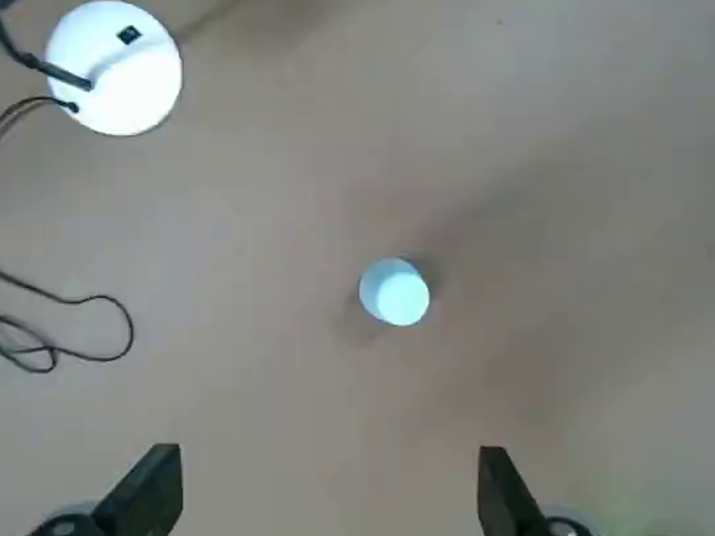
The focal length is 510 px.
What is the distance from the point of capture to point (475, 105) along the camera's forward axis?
615 millimetres

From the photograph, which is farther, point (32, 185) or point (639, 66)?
point (639, 66)

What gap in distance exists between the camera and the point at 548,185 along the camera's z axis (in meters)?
0.634

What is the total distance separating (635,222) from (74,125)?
2.232ft

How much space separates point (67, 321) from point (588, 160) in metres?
0.652

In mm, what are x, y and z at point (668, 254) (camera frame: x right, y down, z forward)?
(406, -18, 660)

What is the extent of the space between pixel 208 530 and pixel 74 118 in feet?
1.668

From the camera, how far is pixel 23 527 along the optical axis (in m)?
0.593

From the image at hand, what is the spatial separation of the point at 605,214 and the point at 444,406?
0.317 m

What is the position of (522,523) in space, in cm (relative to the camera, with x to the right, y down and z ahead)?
(3.4, 5.3, 10.2)

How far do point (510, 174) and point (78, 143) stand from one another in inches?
19.68

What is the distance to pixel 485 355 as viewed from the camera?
0.643 m

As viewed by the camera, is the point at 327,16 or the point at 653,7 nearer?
the point at 327,16

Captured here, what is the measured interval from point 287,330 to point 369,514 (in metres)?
0.265

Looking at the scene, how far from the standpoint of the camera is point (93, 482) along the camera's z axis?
599 millimetres

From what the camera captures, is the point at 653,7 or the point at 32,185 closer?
the point at 32,185

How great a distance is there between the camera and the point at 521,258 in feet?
2.092

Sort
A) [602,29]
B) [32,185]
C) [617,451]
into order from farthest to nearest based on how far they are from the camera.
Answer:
1. [617,451]
2. [602,29]
3. [32,185]

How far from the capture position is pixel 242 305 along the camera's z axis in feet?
1.977

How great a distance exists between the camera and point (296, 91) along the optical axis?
23.25 inches

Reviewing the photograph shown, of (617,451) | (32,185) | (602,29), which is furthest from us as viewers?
(617,451)

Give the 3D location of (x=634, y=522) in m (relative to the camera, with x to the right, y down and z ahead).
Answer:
(0.385, 0.354, 0.687)

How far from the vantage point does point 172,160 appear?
1.905ft
